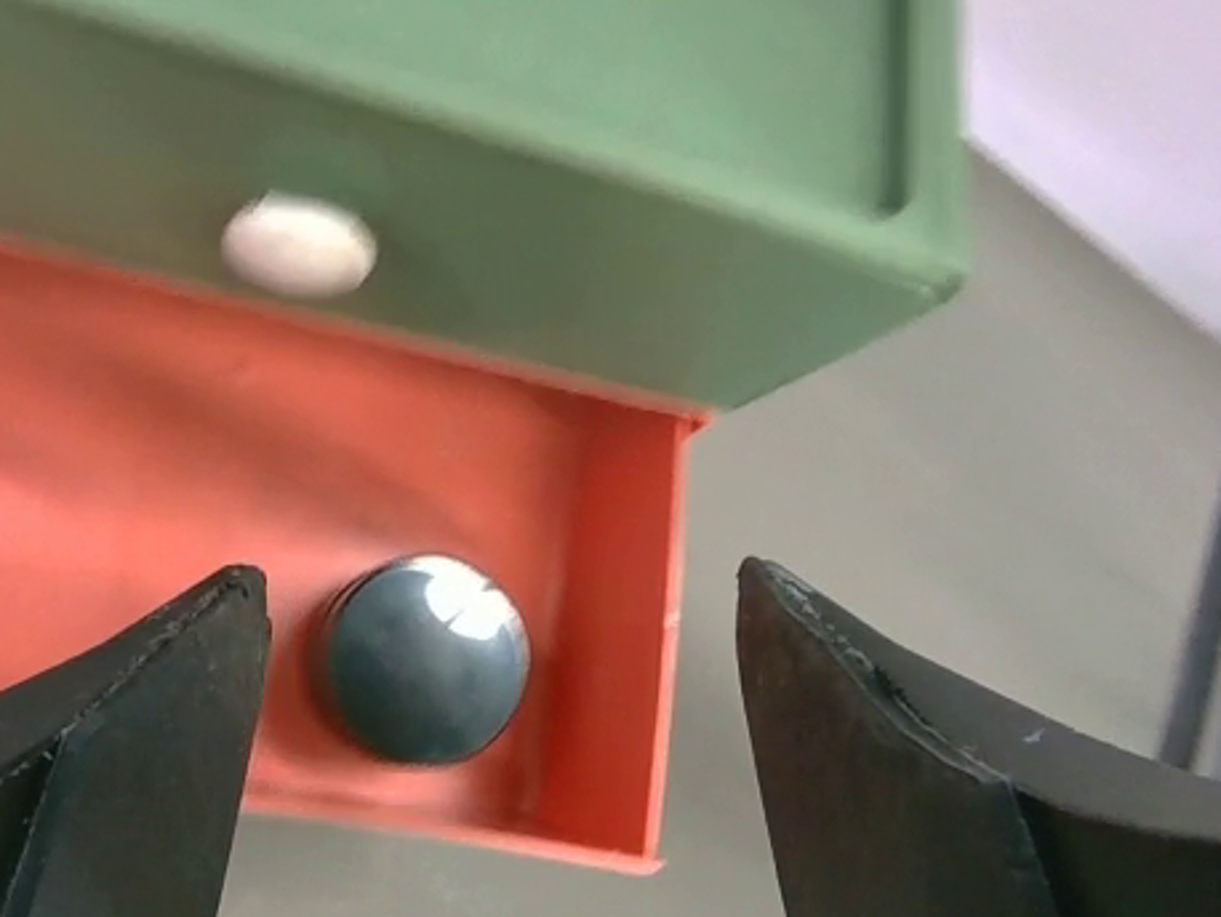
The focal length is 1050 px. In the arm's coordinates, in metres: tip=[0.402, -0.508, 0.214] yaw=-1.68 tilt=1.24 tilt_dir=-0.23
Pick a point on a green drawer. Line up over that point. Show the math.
Green drawer: at (617, 67)
Going straight down, the gripper lands at: (379, 665)
Offset right in the image ~ 0.005 m
Offset up in the image ~ 0.064 m
Image right, in the arm's axes = (cos(yaw), sin(yaw)) = (cos(-1.68), sin(-1.68)) = (-0.109, -0.994)
Image up, in the arm's axes = (-sin(yaw), cos(yaw)) = (0.994, -0.109)
Move = offset right * image right + offset up * image up = 0.005 * (-0.109, -0.994) + 0.064 * (0.994, -0.109) = (0.063, -0.012) m
Goal = tip + move = (0.402, -0.508) + (0.063, -0.012) = (0.465, -0.520) m
Distance to move = sqrt(0.063**2 + (-0.012)**2) = 0.064 m
Lined up before moving (within 0.02 m)? 0.064 >= 0.02, so no
